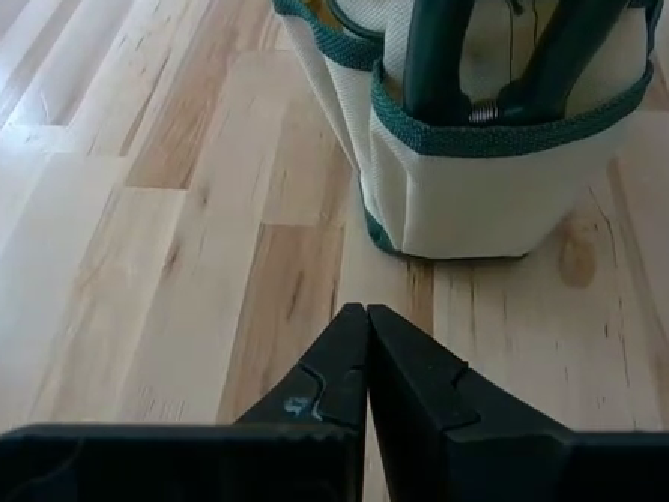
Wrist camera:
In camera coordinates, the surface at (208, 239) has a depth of 24.9 cm.
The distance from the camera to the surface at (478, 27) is 13.4 cm.
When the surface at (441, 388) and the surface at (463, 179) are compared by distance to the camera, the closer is the surface at (441, 388).
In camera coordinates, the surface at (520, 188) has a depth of 17.7 cm.
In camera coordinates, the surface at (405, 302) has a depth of 22.6 cm.
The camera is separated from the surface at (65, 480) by 3.5 cm.
